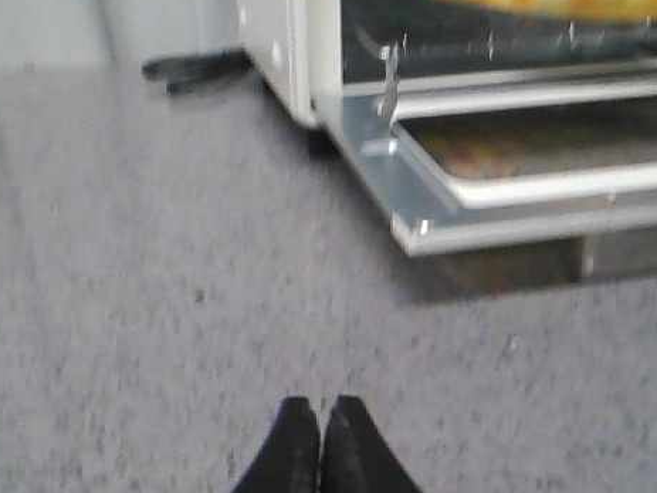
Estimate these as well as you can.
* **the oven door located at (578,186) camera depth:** 28 cm.
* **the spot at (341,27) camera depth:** 35 cm.
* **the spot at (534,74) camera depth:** 39 cm.
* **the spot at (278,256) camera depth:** 30 cm.
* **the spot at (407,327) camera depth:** 25 cm.
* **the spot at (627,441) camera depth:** 20 cm.
